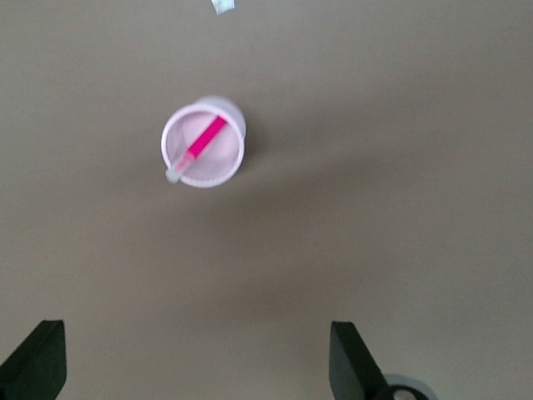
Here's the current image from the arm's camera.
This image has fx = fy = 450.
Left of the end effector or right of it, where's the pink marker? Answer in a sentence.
I'd say left.
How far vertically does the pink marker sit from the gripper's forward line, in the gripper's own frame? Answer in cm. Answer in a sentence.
Moving 2.0 cm up aligns it.
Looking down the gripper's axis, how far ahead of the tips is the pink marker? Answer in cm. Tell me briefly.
About 33.1 cm along the axis.
